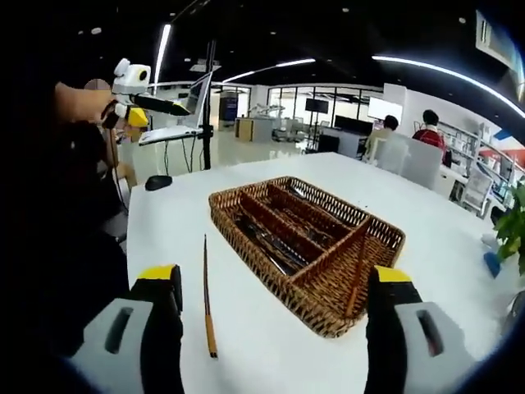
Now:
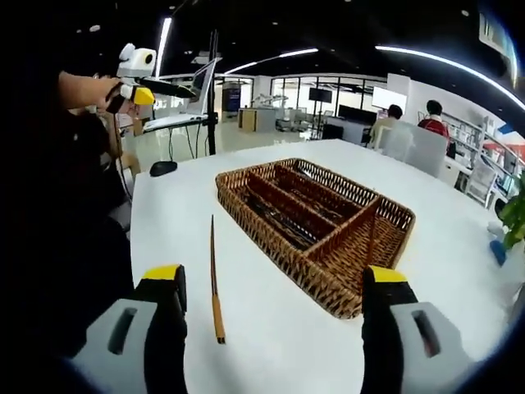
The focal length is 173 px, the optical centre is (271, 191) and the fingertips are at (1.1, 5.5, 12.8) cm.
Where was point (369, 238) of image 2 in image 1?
[358, 259]
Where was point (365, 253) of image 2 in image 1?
[353, 274]
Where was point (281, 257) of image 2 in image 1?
[270, 279]
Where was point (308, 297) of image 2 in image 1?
[295, 317]
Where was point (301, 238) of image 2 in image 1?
[290, 260]
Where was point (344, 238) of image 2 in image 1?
[332, 260]
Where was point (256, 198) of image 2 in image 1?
[248, 218]
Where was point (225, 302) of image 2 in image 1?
[217, 321]
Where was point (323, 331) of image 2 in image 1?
[309, 349]
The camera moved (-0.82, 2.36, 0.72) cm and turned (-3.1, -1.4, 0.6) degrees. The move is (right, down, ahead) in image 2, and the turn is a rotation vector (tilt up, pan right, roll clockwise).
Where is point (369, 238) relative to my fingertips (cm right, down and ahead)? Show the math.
Same point in image 1: (358, 259)
Lens distortion: too large to triangulate
Depth ≈ 26.5 cm
Right of the camera ≈ 17.5 cm
Down from the camera ≈ 8.5 cm
From the fingertips = (right, down, depth) - fingertips = (17.5, 8.5, 26.5) - (1.1, 5.5, 12.8) = (16.4, 3.0, 13.7) cm
Between the fingers? no
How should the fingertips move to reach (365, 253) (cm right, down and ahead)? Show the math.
Same point in image 1: (353, 274)
Lens distortion: too large to triangulate
Depth ≈ 23.7 cm
Right of the camera ≈ 15.2 cm
Down from the camera ≈ 10.0 cm
From the fingertips = (right, down, depth) - fingertips = (15.2, 10.0, 23.7) - (1.1, 5.5, 12.8) = (14.1, 4.5, 10.9) cm
Between the fingers? no
